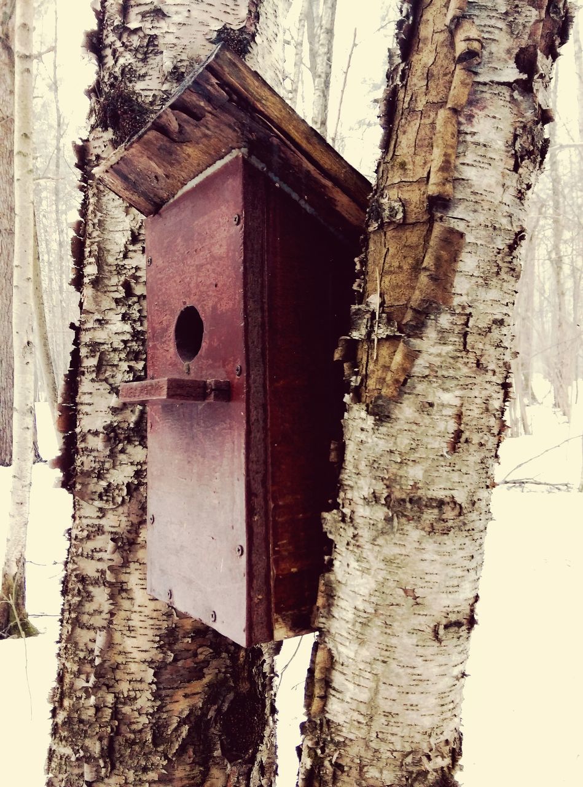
So which is further, the birdhouse entrance hole or the birdhouse at pixel column 238, row 345?

The birdhouse entrance hole is the farther one.

how long is the birdhouse at pixel column 238, row 345 actually, not in the image
Roughly is fine.

Probably 15 inches.

